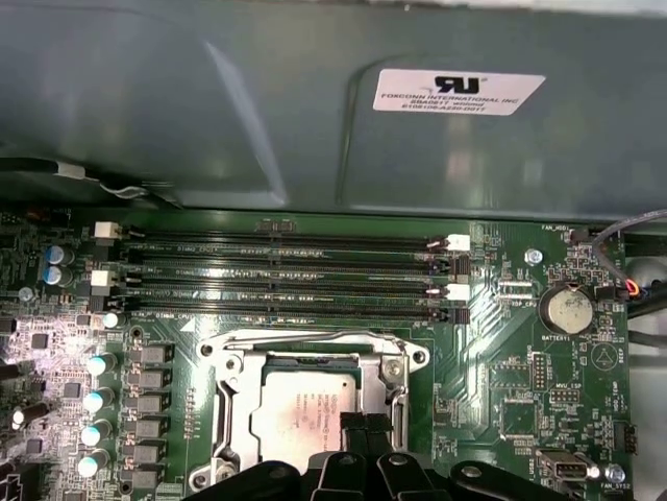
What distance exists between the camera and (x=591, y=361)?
185 millimetres

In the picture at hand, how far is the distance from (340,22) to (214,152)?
77 mm

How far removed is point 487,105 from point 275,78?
0.044m

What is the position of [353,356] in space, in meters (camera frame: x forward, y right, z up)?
(0.178, 0.009, -0.043)

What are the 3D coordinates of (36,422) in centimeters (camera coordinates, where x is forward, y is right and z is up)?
(17.9, -13.0, -7.3)

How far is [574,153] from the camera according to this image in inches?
4.36

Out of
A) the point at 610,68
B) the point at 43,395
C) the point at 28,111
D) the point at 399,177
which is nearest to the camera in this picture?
the point at 610,68

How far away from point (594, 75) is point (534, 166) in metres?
0.051

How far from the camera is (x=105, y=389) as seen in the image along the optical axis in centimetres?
17.9

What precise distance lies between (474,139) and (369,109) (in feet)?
0.102

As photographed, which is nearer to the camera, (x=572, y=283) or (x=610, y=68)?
(x=610, y=68)

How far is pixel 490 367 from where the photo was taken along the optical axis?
184mm

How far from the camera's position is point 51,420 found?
0.179 meters

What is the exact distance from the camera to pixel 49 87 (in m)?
0.091

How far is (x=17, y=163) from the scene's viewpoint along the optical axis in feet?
0.437

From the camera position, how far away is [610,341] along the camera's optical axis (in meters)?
0.186

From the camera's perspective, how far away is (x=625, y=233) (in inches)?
7.97

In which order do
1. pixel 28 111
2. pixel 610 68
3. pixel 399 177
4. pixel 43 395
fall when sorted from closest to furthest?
pixel 610 68 < pixel 28 111 < pixel 399 177 < pixel 43 395

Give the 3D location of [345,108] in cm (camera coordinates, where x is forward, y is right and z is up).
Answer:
(8.9, 0.3, 3.2)

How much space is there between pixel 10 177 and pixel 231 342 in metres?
0.104

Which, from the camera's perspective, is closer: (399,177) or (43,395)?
(399,177)

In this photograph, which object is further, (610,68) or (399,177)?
(399,177)
